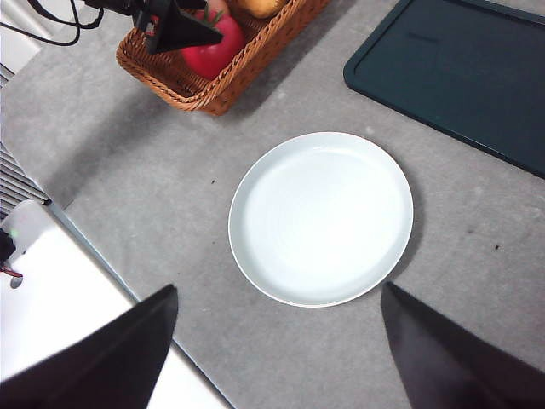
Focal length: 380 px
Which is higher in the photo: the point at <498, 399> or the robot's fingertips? The robot's fingertips.
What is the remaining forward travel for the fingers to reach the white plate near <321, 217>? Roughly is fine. Approximately 25 centimetres.
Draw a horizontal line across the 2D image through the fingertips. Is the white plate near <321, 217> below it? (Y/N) N.
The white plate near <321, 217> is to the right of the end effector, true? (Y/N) Y
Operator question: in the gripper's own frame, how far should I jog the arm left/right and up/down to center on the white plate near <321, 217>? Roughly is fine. 4 centimetres to the right, 8 centimetres down.
